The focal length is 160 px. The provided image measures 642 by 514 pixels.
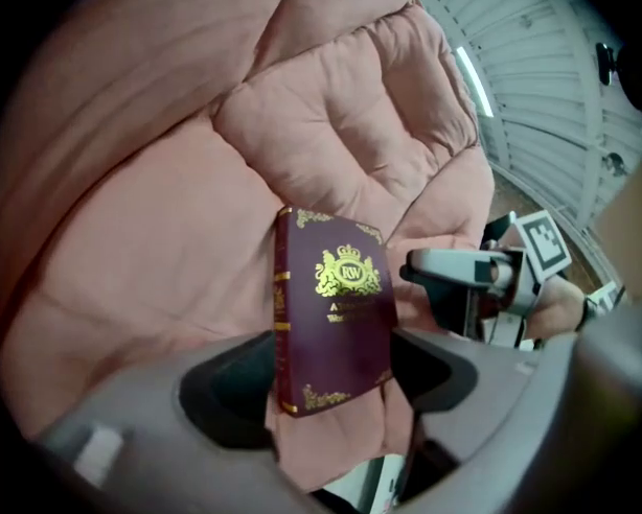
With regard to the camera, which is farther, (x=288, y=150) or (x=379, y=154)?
(x=379, y=154)

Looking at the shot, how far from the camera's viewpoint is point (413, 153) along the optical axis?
0.242 m

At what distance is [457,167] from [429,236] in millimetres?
193

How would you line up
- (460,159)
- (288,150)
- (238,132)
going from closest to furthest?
(238,132) → (288,150) → (460,159)

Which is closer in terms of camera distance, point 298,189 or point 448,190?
point 298,189

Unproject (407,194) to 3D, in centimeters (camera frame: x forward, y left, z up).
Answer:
(27.6, -17.1, 12.5)

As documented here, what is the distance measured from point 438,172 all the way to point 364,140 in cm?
20.7

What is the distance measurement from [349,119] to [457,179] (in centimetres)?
27.3

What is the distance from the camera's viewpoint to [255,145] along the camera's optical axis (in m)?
0.159

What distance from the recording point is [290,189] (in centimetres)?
21.4

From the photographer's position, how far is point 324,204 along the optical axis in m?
0.243

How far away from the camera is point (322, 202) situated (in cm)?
24.0

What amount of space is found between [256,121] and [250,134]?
0.054 ft

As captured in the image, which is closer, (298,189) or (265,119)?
(265,119)

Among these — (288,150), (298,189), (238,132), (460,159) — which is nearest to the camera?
(238,132)

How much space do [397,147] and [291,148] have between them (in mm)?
195

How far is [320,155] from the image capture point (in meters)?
0.204

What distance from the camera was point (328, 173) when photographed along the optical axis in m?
0.220

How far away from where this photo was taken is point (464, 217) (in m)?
0.254

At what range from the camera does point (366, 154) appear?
0.239m

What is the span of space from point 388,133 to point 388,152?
0.111ft

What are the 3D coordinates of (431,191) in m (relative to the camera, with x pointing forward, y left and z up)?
(0.281, -0.236, 0.142)

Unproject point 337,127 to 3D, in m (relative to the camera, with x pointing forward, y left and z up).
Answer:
(0.207, -0.023, 0.204)
